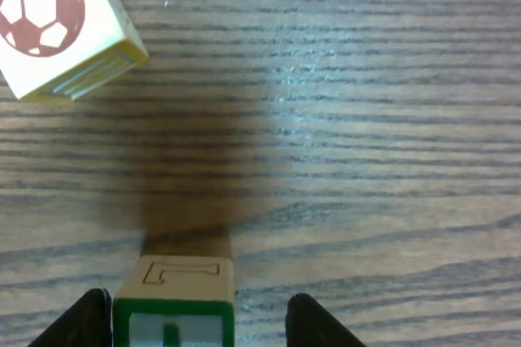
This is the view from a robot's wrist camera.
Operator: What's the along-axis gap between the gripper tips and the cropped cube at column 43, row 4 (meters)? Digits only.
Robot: 0.022
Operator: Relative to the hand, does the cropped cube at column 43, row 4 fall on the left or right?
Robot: left
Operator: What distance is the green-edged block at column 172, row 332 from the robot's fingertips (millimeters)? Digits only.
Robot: 12
